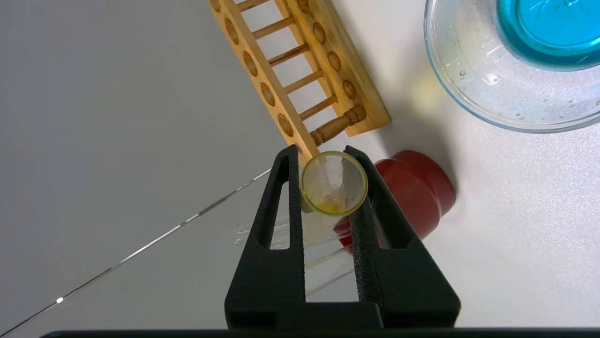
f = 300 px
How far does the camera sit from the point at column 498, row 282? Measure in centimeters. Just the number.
27.1
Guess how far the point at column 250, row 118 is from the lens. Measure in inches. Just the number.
17.9
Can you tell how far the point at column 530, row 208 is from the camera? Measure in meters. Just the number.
0.204
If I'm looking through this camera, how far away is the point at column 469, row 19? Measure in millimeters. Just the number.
161
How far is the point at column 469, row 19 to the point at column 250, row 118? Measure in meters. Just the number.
0.336
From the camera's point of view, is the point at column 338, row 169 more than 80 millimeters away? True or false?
True
